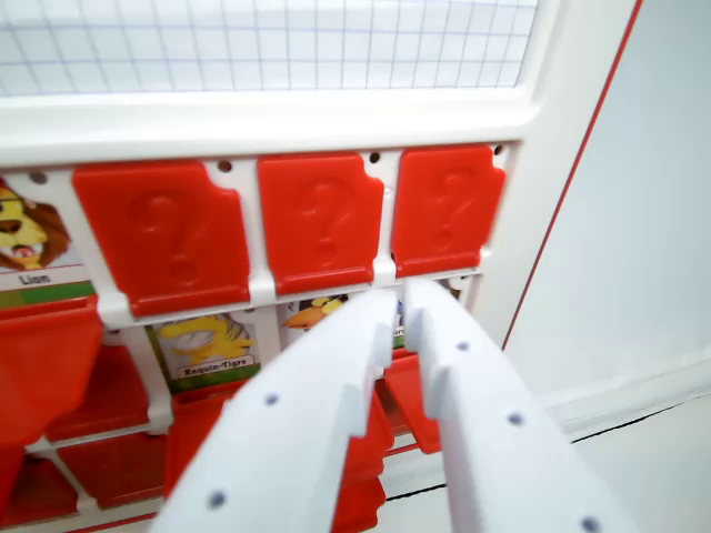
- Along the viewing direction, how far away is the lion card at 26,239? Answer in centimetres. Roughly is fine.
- approximately 8 centimetres
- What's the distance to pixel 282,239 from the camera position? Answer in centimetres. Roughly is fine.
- approximately 9 centimetres
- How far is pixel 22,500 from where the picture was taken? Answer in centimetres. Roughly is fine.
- approximately 11 centimetres
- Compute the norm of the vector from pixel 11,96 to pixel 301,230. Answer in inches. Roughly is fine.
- approximately 2 inches
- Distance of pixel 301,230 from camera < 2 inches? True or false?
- false
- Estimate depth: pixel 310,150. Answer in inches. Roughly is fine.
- approximately 3 inches
